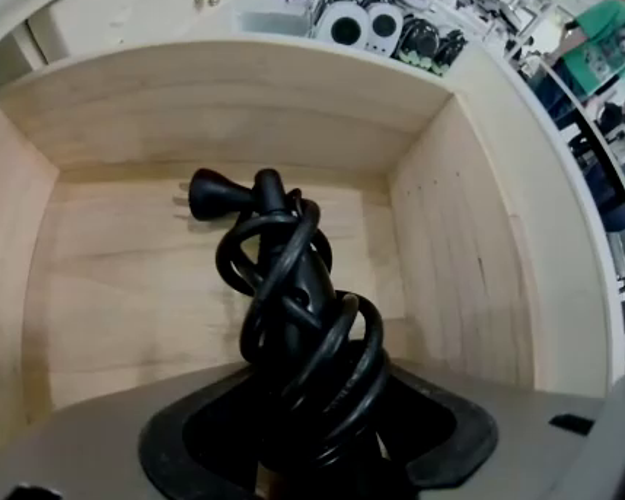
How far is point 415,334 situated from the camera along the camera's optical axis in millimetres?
117

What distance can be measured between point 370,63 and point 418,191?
0.073 metres

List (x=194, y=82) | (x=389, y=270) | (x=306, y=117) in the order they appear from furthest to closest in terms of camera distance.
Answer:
(x=389, y=270) → (x=306, y=117) → (x=194, y=82)

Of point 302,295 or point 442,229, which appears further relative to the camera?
point 442,229

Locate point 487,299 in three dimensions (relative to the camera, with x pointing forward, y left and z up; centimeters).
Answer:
(7.6, -7.3, -2.0)

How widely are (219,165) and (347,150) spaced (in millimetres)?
79

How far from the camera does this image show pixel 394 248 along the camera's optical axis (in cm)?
13.7

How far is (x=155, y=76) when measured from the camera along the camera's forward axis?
0.069 metres

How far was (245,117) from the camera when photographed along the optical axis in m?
0.099

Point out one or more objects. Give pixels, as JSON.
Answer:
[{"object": "cord-wrapped hair dryer", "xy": [299, 322]}, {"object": "drawer", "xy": [111, 309]}]

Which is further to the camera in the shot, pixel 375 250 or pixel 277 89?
pixel 375 250

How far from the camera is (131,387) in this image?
0.275 feet

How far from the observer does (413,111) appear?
0.099 m

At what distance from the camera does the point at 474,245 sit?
8.4cm

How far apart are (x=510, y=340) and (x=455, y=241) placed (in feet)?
0.167

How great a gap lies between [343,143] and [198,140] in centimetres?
8.2

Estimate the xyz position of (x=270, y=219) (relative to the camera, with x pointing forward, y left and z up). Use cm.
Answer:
(8.6, 1.7, 1.2)

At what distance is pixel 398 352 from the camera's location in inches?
4.83
